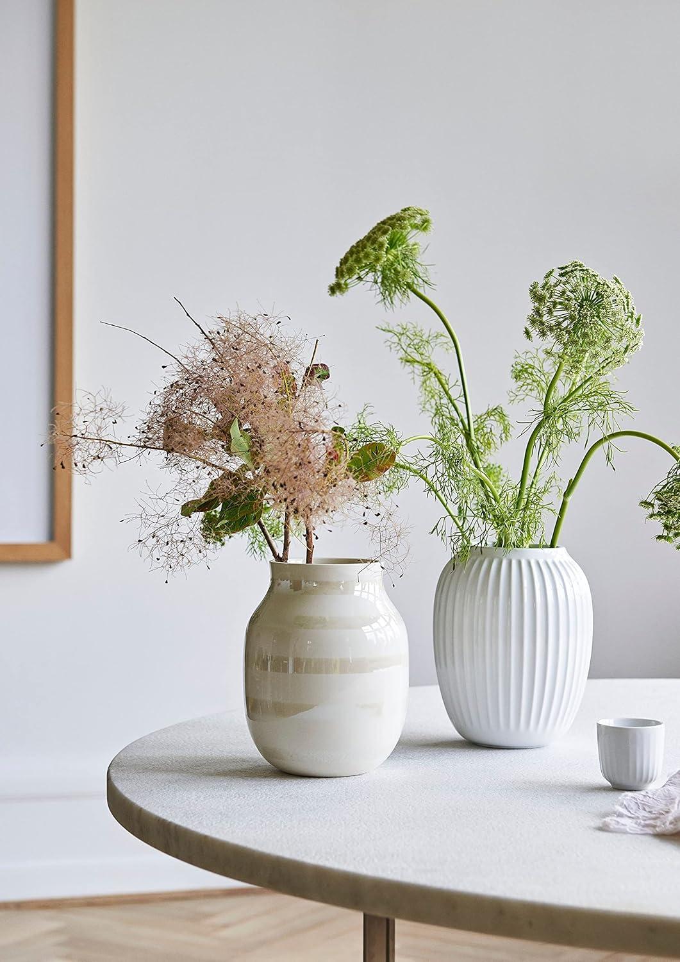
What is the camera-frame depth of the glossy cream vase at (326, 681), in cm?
103.0
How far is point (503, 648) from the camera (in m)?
1.20
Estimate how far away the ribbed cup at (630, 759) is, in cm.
103.3
